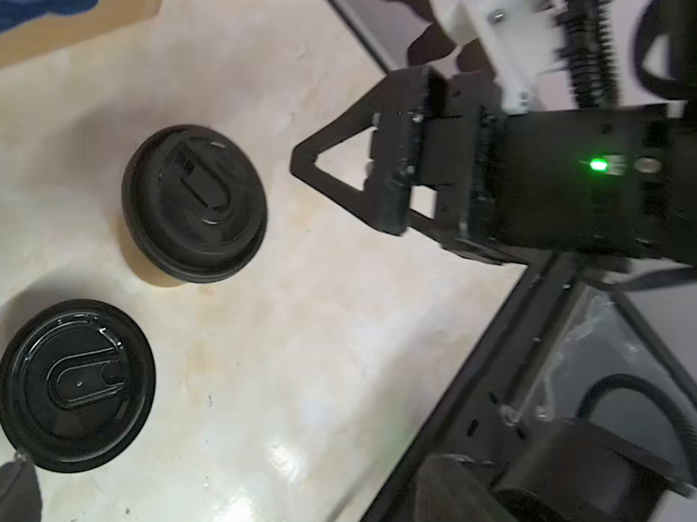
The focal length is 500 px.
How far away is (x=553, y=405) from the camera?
1.738ft

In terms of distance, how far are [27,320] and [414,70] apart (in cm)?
26.9

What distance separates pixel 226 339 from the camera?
371 millimetres

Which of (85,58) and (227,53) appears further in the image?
(227,53)

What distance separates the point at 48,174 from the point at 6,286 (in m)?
0.08

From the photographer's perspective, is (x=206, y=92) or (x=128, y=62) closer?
(x=128, y=62)

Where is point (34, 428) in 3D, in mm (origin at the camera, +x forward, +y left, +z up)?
(264, 178, -91)

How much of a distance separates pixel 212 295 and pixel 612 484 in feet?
0.84

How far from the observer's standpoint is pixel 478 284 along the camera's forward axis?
536 millimetres

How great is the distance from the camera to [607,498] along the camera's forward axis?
12.83 inches

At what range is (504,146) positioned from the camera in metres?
0.24

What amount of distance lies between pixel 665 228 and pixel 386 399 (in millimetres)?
269

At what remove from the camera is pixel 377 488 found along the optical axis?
41.5 centimetres

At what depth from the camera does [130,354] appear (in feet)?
0.99

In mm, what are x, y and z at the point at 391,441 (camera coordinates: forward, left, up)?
(434, -28, -131)

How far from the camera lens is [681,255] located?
8.52 inches

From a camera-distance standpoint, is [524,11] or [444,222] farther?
[524,11]

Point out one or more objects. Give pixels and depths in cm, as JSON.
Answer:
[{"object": "counter", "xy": [274, 399], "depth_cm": 38.3}]
